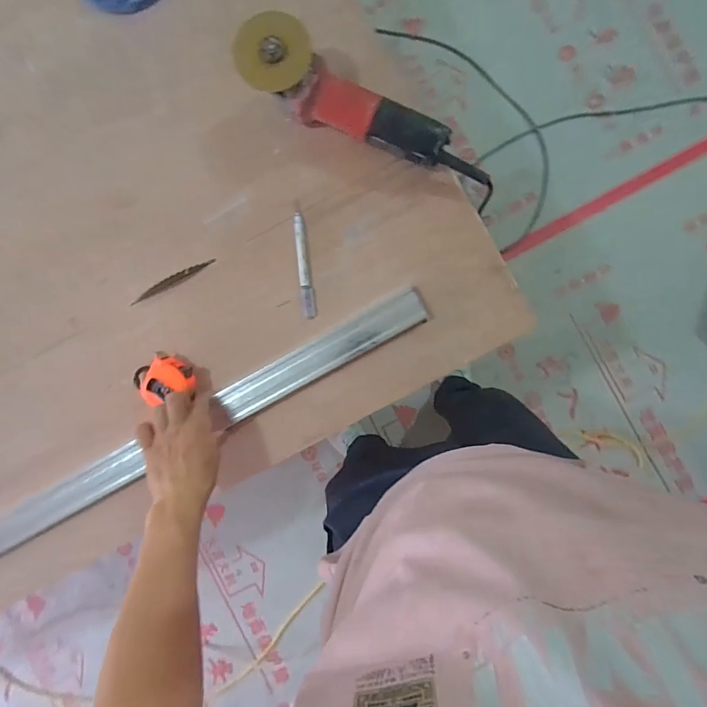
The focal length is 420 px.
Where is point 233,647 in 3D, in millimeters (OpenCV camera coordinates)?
(-381, 916, 1308)

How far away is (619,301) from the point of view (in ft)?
4.208

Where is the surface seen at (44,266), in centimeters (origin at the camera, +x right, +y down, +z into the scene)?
(-45.0, -12.6, 57.8)

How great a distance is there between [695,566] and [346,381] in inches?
15.95

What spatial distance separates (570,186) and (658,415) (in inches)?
30.57

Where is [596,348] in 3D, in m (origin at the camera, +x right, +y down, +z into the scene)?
(0.704, -0.015, 1.298)

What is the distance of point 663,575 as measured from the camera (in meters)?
0.233

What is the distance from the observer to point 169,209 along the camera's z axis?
63.4cm

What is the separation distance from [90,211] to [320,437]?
46.0 centimetres

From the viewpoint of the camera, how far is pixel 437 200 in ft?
1.846

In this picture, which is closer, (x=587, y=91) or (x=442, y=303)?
(x=442, y=303)

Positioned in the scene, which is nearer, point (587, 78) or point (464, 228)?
point (464, 228)

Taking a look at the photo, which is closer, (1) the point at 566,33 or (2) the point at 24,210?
(2) the point at 24,210

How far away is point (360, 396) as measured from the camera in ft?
1.907

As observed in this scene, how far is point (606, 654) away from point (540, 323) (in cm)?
121.1

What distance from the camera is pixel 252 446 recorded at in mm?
579

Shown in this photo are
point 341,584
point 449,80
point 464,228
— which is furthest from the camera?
point 449,80

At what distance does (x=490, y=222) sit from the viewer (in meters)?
1.323

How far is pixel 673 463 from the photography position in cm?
129.1

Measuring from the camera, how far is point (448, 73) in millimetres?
1268

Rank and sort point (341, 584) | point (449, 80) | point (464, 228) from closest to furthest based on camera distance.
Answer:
point (341, 584), point (464, 228), point (449, 80)

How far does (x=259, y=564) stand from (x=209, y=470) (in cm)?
99.7

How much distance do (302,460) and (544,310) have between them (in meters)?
0.865
